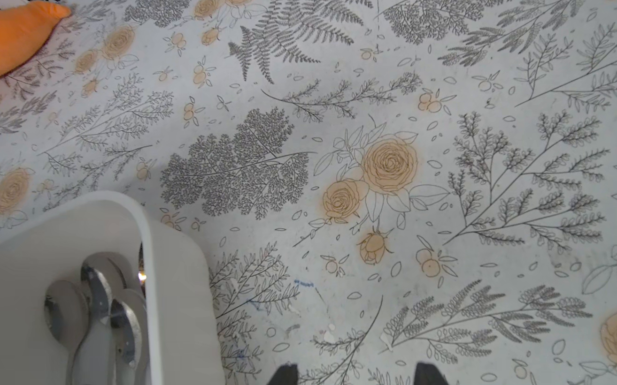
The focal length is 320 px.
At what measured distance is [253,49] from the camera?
295 millimetres

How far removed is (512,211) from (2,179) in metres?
0.457

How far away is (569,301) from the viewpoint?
0.489 ft

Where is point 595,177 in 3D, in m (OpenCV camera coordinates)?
(0.168, -0.009, 0.162)

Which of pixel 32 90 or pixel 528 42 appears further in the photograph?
pixel 32 90

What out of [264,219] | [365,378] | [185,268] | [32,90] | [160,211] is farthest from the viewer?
[32,90]

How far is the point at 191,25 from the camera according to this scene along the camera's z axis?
0.336 meters

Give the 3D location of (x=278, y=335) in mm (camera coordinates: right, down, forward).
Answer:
(-18, 85, 204)

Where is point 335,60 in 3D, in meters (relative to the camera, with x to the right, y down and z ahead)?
(0.024, -0.100, 0.259)

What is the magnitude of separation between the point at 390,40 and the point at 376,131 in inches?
2.97

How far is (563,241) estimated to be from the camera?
0.158 m

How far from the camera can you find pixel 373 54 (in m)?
0.247

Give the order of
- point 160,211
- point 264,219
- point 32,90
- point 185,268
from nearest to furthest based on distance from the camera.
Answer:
point 185,268 < point 264,219 < point 160,211 < point 32,90

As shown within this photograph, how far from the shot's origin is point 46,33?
0.409 meters

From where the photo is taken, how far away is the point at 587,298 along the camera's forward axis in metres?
0.146

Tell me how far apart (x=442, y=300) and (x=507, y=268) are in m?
0.041

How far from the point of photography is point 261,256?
227 millimetres

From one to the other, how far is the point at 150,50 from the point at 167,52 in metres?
0.022

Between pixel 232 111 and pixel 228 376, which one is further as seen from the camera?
pixel 232 111

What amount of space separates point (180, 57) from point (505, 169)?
0.301 metres

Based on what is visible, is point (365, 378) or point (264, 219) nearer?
point (365, 378)

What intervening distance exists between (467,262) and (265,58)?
22.6cm

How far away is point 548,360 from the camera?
145mm
